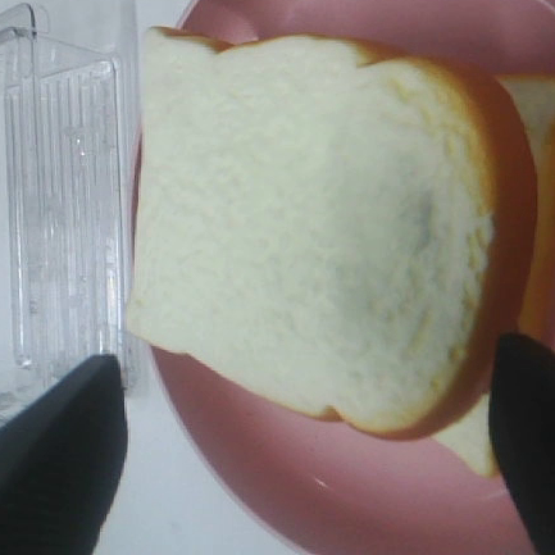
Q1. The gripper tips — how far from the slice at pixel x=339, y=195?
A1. Around 54 mm, I'd say.

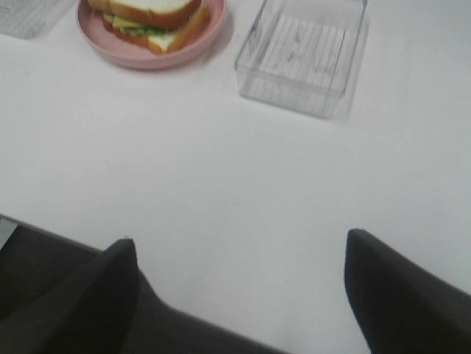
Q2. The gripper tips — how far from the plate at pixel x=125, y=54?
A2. Around 434 mm, I'd say.

